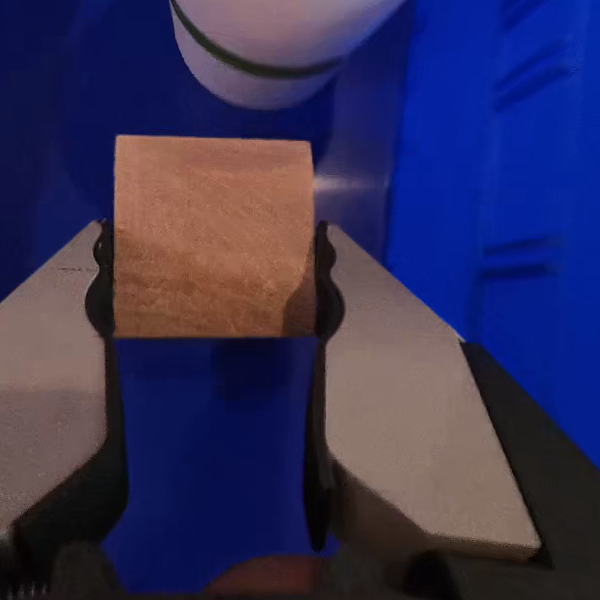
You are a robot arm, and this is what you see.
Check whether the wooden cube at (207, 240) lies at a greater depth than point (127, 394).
Nope
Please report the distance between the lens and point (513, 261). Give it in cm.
Around 14cm
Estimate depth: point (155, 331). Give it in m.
Around 0.12m
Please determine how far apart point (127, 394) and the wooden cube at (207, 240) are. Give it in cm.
Around 7cm
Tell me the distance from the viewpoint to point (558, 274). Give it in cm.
Around 13cm
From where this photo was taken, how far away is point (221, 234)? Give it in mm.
Around 130mm
